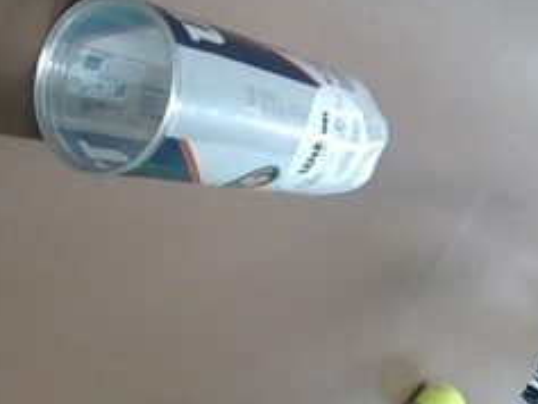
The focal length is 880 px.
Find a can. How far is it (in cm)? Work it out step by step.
Pixel: (207, 98)
Edge pixels: (183, 181), (236, 34)
Apparent size = √((236 - 183)² + (181 - 34)²) = 156 px
Actual size ≈ 7.0 cm
Depth = focal length × actual size / apparent size = 880 × 7.0 / 156 = 39.5 cm
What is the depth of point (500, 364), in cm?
137.7
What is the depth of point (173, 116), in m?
0.351
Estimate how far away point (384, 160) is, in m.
0.693
